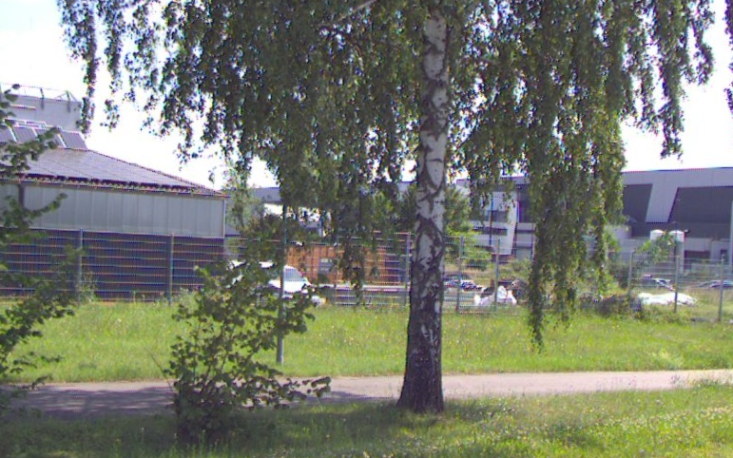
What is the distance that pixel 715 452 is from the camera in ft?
27.3

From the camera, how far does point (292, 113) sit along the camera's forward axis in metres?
10.0

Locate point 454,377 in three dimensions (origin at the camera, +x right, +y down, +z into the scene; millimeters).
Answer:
(1412, 2364, 15532)

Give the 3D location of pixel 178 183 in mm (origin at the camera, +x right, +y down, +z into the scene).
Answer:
(-5939, -1372, 28992)

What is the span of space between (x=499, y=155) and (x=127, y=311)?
31.9 feet

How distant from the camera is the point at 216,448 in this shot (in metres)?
8.34

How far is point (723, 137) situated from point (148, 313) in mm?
13518

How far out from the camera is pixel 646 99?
13152 mm

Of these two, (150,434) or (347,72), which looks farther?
(347,72)

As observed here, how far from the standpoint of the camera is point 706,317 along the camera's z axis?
33163mm

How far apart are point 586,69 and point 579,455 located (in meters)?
4.80

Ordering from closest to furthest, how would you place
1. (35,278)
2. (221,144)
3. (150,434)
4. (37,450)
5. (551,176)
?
(35,278)
(37,450)
(150,434)
(221,144)
(551,176)

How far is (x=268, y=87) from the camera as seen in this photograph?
9126 millimetres

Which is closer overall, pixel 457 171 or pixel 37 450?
pixel 37 450

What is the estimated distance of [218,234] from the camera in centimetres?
2978

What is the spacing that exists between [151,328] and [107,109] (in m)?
8.49

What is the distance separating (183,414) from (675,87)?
7820 mm

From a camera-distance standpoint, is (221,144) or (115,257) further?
(115,257)

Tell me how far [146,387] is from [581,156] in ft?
21.2

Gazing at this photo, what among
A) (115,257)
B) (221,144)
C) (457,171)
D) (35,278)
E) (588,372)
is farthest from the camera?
(115,257)

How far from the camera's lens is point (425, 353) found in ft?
36.2

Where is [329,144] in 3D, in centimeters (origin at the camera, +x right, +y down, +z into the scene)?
(-37, -77, 908)

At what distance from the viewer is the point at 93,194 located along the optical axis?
27.4 metres
